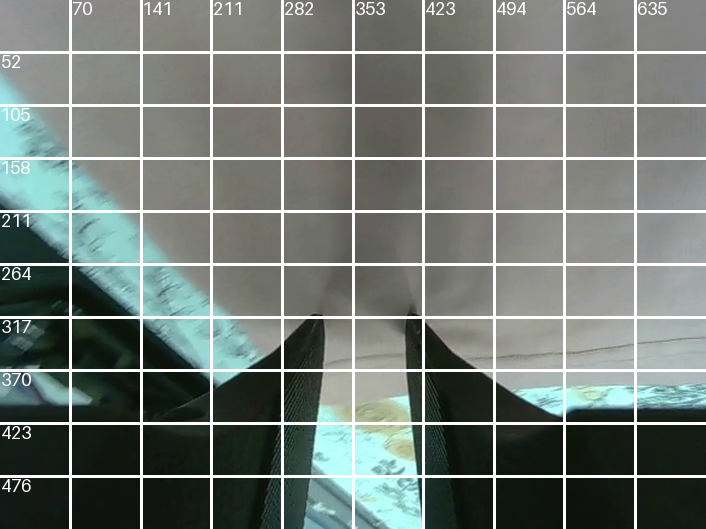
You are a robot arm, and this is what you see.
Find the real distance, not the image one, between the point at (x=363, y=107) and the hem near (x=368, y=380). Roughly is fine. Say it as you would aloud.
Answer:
twelve centimetres
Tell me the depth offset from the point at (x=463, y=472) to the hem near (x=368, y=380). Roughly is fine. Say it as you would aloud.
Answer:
thirteen centimetres
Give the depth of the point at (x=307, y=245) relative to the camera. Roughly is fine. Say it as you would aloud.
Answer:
fourteen centimetres
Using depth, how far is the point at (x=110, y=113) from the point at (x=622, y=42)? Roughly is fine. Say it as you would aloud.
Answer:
eleven centimetres
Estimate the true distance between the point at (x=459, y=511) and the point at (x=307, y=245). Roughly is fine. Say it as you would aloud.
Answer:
nine centimetres
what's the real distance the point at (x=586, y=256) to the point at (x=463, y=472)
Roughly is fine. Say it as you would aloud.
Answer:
eight centimetres
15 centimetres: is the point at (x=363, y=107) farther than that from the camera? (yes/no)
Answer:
no
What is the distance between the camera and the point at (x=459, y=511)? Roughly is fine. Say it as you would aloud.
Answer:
six centimetres
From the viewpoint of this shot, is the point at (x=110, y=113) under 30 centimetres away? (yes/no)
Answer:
yes
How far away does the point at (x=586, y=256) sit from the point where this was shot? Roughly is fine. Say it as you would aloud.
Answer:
twelve centimetres
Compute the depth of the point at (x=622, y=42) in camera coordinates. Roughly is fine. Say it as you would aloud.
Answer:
eight centimetres
